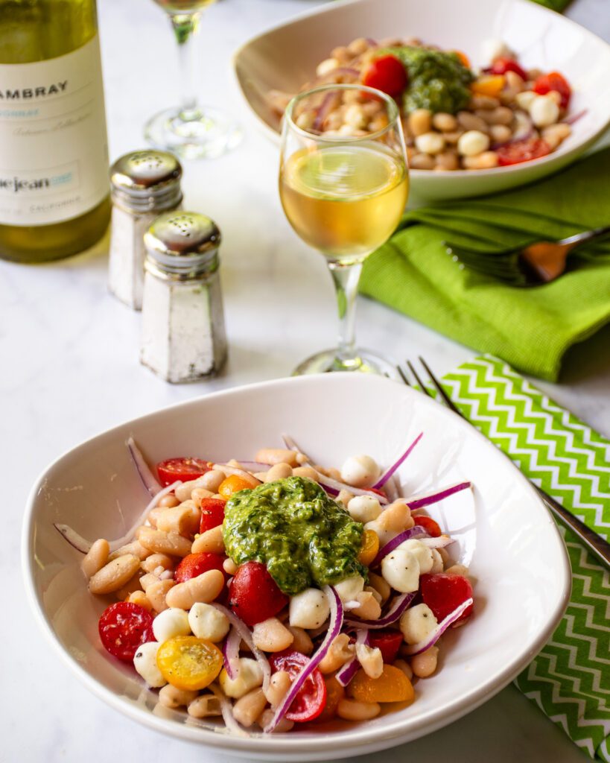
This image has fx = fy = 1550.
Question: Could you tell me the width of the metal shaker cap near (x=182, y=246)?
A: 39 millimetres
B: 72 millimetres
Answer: A: 39 millimetres

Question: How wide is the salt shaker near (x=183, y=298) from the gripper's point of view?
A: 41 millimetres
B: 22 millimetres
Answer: A: 41 millimetres

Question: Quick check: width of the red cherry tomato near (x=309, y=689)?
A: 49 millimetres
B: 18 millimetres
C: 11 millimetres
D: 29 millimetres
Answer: D: 29 millimetres

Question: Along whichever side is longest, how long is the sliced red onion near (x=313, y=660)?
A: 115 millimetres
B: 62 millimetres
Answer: B: 62 millimetres

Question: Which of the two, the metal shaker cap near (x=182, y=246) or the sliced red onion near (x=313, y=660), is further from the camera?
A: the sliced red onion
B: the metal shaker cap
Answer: B: the metal shaker cap

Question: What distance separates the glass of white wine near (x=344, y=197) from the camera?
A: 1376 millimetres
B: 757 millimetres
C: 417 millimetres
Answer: B: 757 millimetres

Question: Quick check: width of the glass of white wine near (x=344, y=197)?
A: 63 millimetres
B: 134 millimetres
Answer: A: 63 millimetres

